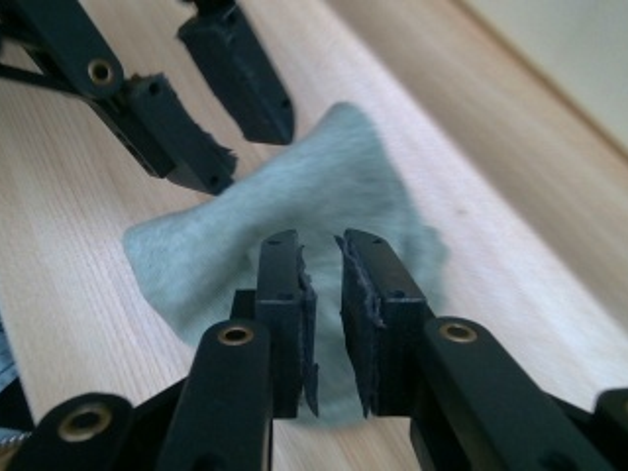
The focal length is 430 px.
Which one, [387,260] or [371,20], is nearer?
[387,260]

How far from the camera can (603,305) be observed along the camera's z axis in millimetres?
143

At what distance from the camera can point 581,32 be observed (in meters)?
0.142

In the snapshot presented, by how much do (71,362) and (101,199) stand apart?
62mm

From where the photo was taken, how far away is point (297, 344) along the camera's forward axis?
0.224ft

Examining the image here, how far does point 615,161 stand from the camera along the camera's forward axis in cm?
15.9

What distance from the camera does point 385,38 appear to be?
0.599ft

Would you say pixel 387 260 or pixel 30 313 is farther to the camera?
pixel 30 313

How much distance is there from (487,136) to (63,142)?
17.1 cm

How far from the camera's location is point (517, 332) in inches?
5.54

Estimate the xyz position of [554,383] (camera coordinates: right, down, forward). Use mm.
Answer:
(73, 45, 135)

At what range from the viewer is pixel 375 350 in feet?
0.230

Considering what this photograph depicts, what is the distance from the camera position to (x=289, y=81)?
178mm

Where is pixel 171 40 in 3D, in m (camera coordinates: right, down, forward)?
(-0.065, -0.089, 0.188)

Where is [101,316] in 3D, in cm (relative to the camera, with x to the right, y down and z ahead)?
(-7.6, 2.9, 14.7)

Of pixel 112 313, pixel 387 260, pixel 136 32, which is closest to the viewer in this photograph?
pixel 387 260

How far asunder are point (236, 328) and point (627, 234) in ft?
0.479

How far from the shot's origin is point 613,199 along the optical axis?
15.5cm

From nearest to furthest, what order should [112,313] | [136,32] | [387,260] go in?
[387,260], [112,313], [136,32]

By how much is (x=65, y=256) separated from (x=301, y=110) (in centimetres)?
10.8

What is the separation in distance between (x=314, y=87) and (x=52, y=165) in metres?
0.114

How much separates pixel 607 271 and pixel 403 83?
9.9cm

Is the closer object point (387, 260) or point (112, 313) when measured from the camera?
point (387, 260)
